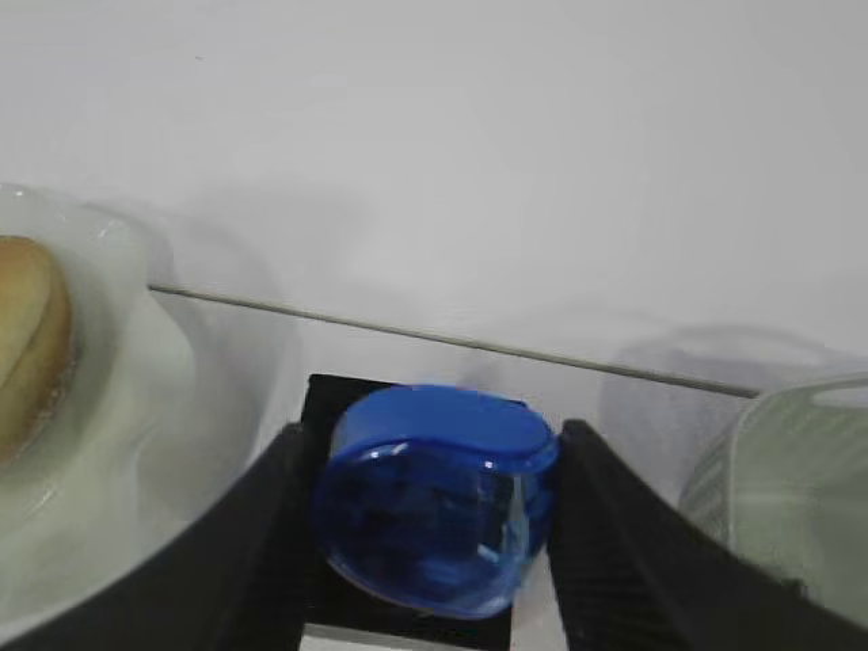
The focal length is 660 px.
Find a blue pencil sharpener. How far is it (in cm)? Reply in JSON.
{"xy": [436, 495], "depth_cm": 10.6}
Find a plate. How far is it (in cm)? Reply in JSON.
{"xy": [136, 408], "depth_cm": 31.0}
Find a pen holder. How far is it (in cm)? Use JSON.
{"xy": [322, 399], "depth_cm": 21.6}
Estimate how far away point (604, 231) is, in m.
0.379
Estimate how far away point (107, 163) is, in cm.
39.7
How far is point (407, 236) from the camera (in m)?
0.375
